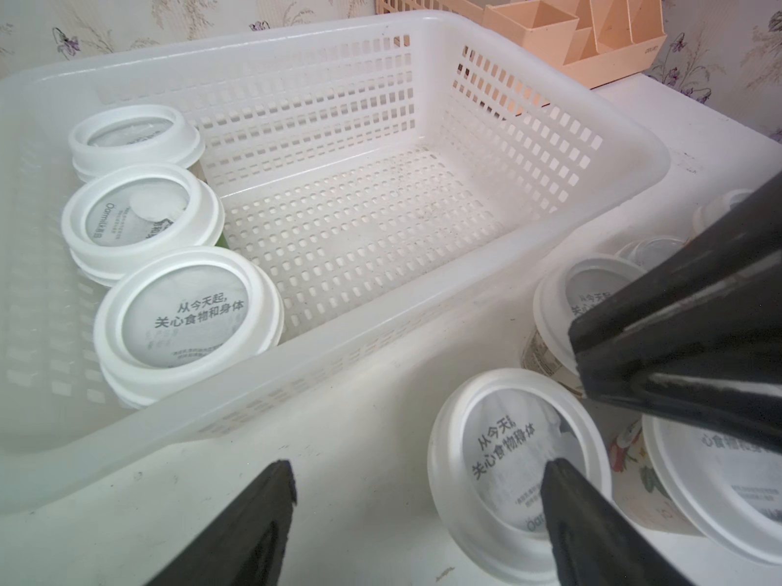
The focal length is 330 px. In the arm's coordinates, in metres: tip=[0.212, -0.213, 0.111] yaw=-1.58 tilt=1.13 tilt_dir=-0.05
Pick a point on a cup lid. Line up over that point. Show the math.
Cup lid: pixel (512, 422)
Where the gripper would land: (407, 513)
Gap right in the picture ≈ 0.040 m
Gap up in the picture ≈ 0.023 m
Picture right, in the arm's axes = (cos(yaw), sin(yaw)) = (cos(-1.58), sin(-1.58)) = (-0.009, -1.000)
Picture up, in the arm's axes = (-sin(yaw), cos(yaw)) = (1.000, -0.009)
Move = gap right × picture right + gap up × picture up = 0.040 × (-0.009, -1.000) + 0.023 × (1.000, -0.009) = (0.023, -0.040) m
Goal = tip + move = (0.212, -0.213) + (0.023, -0.040) = (0.235, -0.253) m
Length of the move = √(0.023² + (-0.040)²) = 0.046 m
Lined up before the move (within 0.02 m)? 0.046 ≥ 0.02, so no
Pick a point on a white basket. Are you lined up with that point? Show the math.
White basket: pixel (408, 157)
Where the gripper would land: (407, 513)
Gap right in the picture ≈ -0.005 m
Gap up in the picture ≈ 0.299 m
Picture right, in the arm's axes = (cos(yaw), sin(yaw)) = (cos(-1.58), sin(-1.58)) = (-0.009, -1.000)
Picture up, in the arm's axes = (-sin(yaw), cos(yaw)) = (1.000, -0.009)
Move = gap right × picture right + gap up × picture up = -0.005 × (-0.009, -1.000) + 0.299 × (1.000, -0.009) = (0.299, 0.002) m
Goal = tip + move = (0.212, -0.213) + (0.299, 0.002) = (0.511, -0.211) m
Length of the move = √(0.299² + 0.002²) = 0.299 m
Lined up (within 0.02 m)? 0.299 ≥ 0.02, so no
